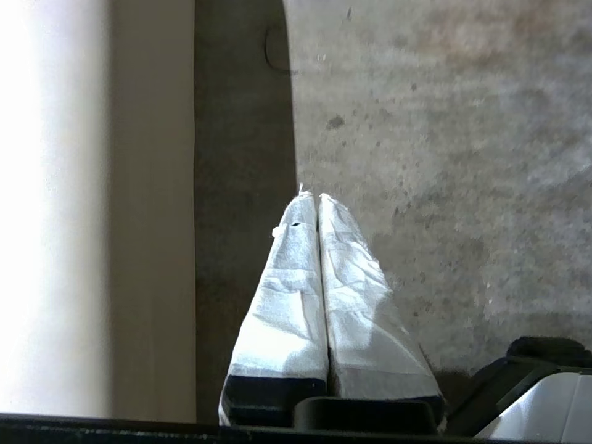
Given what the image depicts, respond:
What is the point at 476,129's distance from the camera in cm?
64.6

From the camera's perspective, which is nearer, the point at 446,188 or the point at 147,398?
the point at 147,398

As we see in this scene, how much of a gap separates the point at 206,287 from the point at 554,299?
0.523m

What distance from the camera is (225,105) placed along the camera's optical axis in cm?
65.2

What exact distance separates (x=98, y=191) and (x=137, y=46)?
126 mm

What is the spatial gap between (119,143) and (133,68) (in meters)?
0.066

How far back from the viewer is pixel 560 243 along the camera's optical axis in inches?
24.37

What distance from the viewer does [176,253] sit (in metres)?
0.370

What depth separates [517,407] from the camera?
35.1 centimetres

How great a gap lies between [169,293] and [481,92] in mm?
581

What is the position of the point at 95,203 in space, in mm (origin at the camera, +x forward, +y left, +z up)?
(205, 106, 10)

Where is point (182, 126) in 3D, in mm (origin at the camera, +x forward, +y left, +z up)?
(423, 121, 102)

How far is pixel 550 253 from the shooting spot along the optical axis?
617 mm

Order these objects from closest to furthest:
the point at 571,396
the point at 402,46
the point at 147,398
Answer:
the point at 147,398
the point at 571,396
the point at 402,46

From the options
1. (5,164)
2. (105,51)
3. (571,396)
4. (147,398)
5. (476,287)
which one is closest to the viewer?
(5,164)

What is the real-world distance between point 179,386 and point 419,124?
0.519 meters

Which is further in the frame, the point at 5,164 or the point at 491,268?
the point at 491,268

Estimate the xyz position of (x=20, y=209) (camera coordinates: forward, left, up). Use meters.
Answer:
(0.190, 0.136, 0.006)

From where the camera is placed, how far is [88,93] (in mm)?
211

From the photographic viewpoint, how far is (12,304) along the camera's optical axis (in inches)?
7.20

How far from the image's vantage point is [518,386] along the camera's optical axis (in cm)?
35.7

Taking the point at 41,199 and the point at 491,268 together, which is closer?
the point at 41,199

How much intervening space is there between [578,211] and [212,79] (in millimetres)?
612
